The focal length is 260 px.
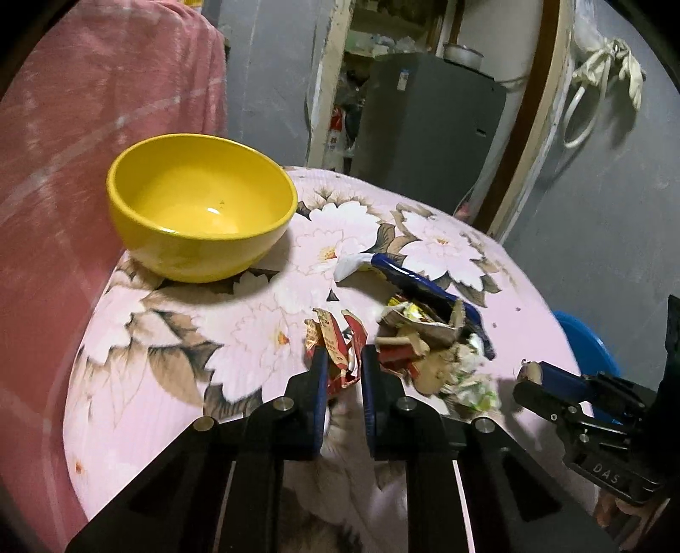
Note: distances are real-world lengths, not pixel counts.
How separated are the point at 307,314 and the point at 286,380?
5.3 cm

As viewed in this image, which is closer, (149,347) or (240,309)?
(149,347)

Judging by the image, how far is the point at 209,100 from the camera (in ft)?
0.940

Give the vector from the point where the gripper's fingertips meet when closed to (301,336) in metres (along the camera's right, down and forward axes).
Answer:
(-0.025, -0.003, 0.033)

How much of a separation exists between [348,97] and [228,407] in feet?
5.238

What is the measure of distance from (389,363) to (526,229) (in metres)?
1.021

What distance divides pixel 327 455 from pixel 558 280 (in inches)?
38.52

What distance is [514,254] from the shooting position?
0.908m

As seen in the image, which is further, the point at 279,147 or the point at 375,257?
the point at 279,147

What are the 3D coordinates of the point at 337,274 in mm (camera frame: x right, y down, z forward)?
(-3, -10, 208)

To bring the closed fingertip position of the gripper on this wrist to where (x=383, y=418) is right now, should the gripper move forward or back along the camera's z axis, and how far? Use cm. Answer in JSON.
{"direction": "back", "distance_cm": 5.7}

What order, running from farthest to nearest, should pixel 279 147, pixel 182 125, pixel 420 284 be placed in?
pixel 279 147
pixel 182 125
pixel 420 284

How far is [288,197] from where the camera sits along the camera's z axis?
0.604 ft

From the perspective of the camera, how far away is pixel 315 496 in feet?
0.304

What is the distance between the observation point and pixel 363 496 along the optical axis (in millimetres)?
97

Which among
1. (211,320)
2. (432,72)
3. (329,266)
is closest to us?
(211,320)

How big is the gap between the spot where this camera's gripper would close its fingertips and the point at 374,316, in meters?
0.070

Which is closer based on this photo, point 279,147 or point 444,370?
point 444,370

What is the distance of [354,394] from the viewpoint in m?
0.142

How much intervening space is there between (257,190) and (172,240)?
4.66 inches

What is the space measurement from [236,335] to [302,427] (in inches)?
3.71

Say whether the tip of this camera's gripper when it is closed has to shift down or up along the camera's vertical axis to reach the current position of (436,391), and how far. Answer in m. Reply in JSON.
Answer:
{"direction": "down", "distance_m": 0.032}

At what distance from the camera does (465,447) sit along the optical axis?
0.062 meters

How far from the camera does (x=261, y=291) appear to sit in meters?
0.178

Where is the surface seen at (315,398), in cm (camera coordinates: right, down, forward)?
(-0.8, 3.7, 8.1)

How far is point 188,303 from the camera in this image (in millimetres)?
147

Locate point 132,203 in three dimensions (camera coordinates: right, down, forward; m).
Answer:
(-0.152, -0.061, 0.137)
